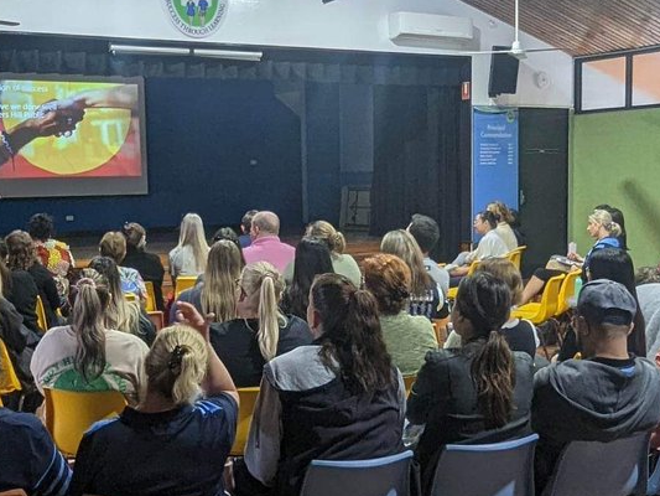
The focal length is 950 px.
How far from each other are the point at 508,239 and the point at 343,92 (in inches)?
256

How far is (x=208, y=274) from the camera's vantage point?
13.6ft

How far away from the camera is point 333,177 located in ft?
45.1

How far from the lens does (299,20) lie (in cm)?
1079

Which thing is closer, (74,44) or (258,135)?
(74,44)

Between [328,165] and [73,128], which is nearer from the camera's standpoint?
[73,128]

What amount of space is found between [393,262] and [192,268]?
2.88 meters

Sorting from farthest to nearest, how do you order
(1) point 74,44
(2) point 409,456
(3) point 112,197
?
(3) point 112,197
(1) point 74,44
(2) point 409,456

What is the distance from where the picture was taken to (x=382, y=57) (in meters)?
11.5

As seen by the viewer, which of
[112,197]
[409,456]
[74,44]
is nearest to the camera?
[409,456]

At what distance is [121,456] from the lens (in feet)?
8.21

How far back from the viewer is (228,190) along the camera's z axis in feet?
42.8

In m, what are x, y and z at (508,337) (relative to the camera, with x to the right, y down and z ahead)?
(0.68, 0.34, 3.61)

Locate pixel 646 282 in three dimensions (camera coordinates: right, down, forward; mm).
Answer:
(1730, 187, 5170)

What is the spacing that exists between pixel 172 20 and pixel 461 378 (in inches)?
314

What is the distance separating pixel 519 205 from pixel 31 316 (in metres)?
8.67

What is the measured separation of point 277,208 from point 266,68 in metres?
3.01

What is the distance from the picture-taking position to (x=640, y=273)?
5.65 metres

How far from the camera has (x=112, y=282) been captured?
4.13 m

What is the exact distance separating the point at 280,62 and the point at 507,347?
27.4ft

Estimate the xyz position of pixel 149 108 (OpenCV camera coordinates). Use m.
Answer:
(-2.35, -1.81, 12.42)

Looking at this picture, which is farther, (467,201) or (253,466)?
(467,201)

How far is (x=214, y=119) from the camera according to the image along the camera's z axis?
42.2 feet
